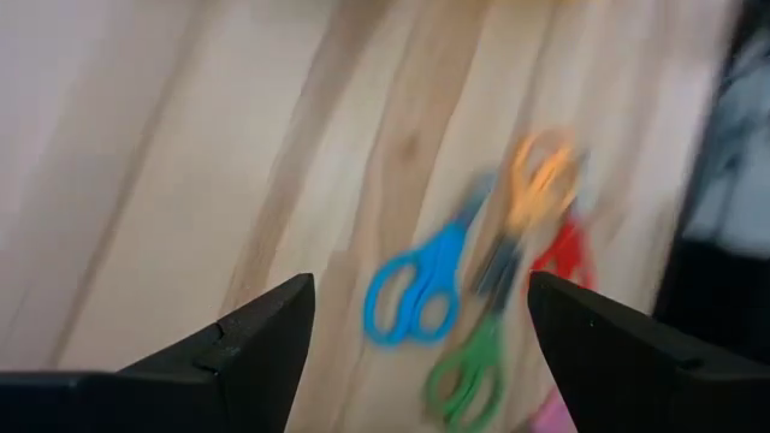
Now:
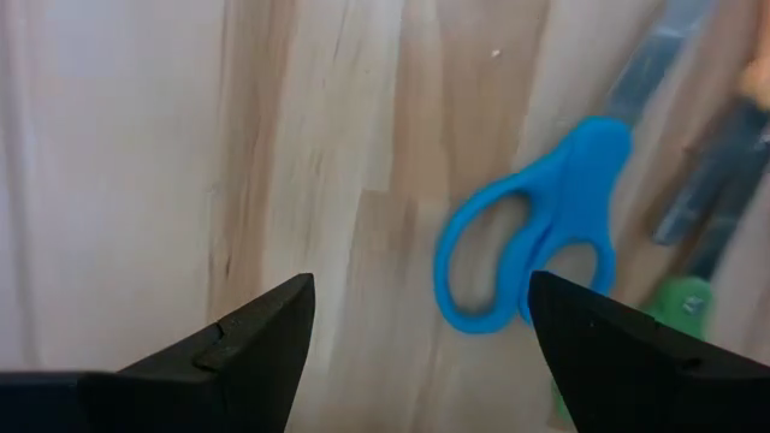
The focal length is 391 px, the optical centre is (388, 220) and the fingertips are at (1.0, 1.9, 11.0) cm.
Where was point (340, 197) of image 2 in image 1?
[320, 252]
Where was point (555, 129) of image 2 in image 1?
[431, 232]
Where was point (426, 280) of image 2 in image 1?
[358, 314]
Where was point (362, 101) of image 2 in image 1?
[341, 204]
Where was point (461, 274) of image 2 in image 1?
[379, 309]
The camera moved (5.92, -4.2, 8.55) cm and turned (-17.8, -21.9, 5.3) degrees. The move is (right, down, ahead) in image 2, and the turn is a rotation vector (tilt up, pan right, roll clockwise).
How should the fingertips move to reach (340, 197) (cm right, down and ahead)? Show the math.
Same point in image 1: (320, 252)
Lens distortion: small
With the camera's turn undone = (320, 252) rotated by (17.8, 21.9, -5.3) degrees = (470, 126)
Shift in x = 470 - 340 = 130 px
Pixels from centre = 470 - 388 = 82 px
Depth = (focal length · move right - pixels from centre · move ahead) / shift = (391 · 5.92 - 82 · 8.55) / 130 = (2314.72 - 701.1) / 130 = 1613.62 / 130 = 12.4 cm
Right of the camera = (x - centre x) · depth / focal length = (340 - 388) · 12.4 / 391 = -1.5 cm
Down from the camera = (y - centre y) · depth / focal length = (197 - 220) · 12.4 / 391 = -0.7 cm
Offset = (right, down, depth) - fingertips = (-1.5, -0.7, 12.4) - (1.0, 1.9, 11.0) = (-2.5, -2.6, 1.4) cm
Is that point where the fingertips would close? no
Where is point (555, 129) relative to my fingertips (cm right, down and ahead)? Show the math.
Same point in image 1: (431, 232)
Lens distortion: small
With the camera's turn undone = (431, 232) rotated by (17.8, 21.9, -5.3) degrees = (599, 87)
Shift in x = 599 - 555 = 44 px
Pixels from centre = 599 - 388 = 211 px
Depth = (focal length · move right - pixels from centre · move ahead) / shift = (391 · 5.92 - 211 · 8.55) / 44 = (2314.72 - 1804.05) / 44 = 510.67 / 44 = 11.6 cm
Right of the camera = (x - centre x) · depth / focal length = (555 - 388) · 11.6 / 391 = 5.0 cm
Down from the camera = (y - centre y) · depth / focal length = (129 - 220) · 11.6 / 391 = -2.7 cm
Offset = (right, down, depth) - fingertips = (5.0, -2.7, 11.6) - (1.0, 1.9, 11.0) = (4.0, -4.6, 0.6) cm
Is that point where the fingertips would close? no
